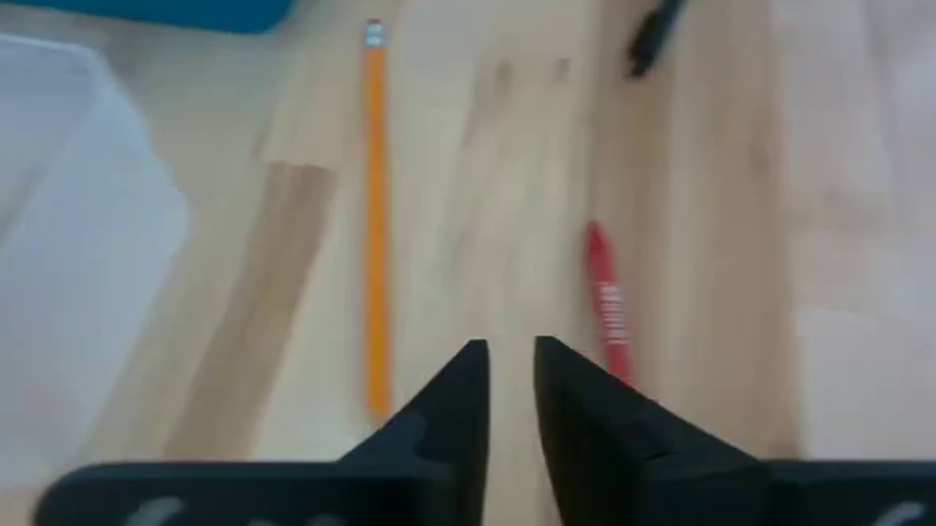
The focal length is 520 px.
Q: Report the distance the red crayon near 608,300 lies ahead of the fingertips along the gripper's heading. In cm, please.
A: ~7.2 cm
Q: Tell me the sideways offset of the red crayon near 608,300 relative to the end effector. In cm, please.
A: right: 4.2 cm
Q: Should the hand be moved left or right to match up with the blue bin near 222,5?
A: left
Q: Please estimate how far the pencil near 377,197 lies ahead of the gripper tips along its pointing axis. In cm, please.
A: ~10.1 cm
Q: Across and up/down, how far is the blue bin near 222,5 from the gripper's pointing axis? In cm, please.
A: left: 11.7 cm, up: 8.9 cm
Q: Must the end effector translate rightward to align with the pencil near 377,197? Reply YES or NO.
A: NO
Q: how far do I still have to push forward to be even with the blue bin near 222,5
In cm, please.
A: ~15.6 cm
